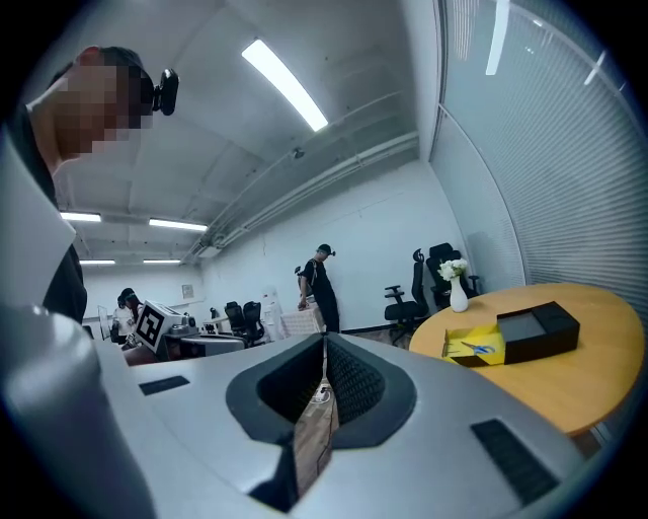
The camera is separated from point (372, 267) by 100 in.
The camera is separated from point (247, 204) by 139 in.
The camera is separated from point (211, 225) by 120 in.
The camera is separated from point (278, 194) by 129 in.
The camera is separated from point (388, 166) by 95 in.
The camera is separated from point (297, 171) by 115 in.
